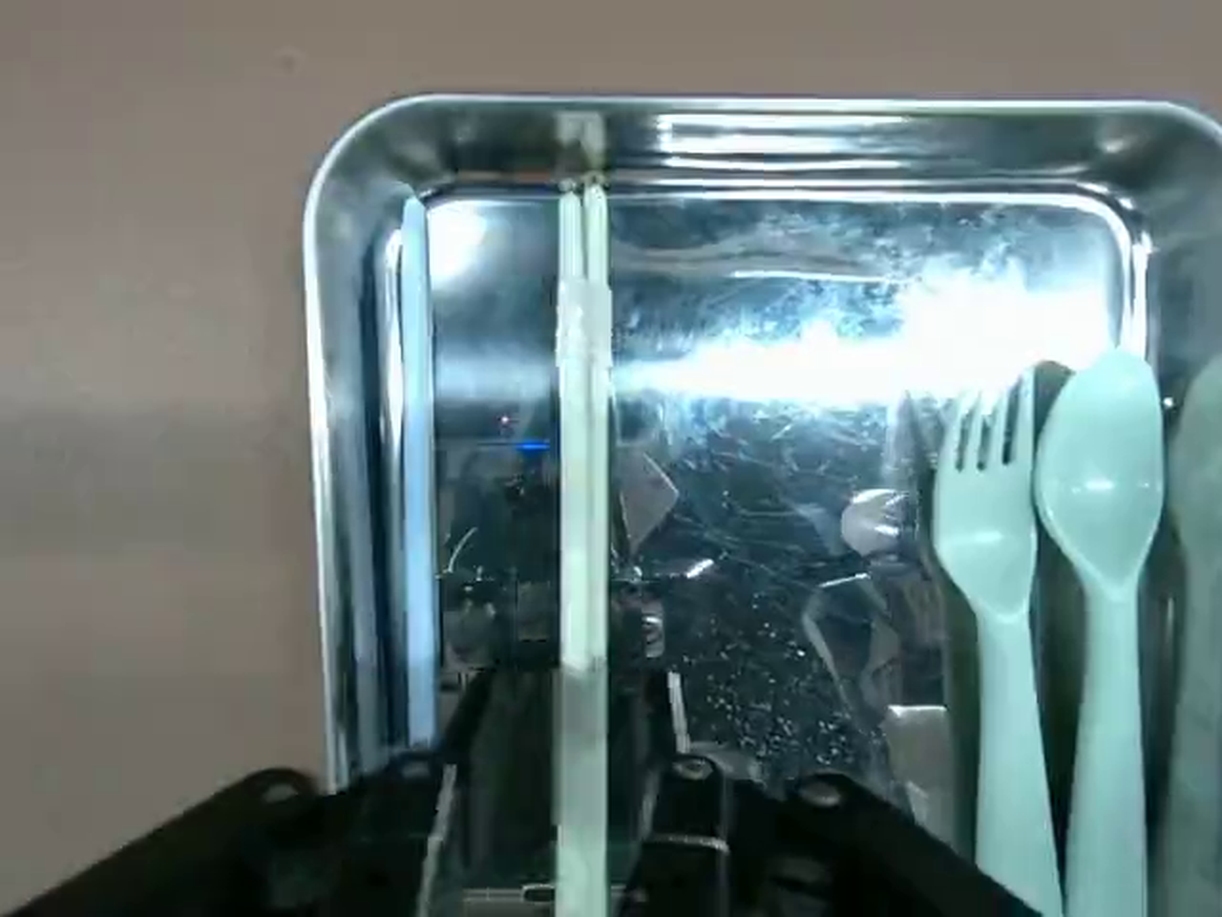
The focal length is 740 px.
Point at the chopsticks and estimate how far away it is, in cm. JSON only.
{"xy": [577, 476], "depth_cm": 16.8}
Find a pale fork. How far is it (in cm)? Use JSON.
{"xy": [984, 574], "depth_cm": 17.7}
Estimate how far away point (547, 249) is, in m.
0.175
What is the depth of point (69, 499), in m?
0.171
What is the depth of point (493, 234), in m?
0.173
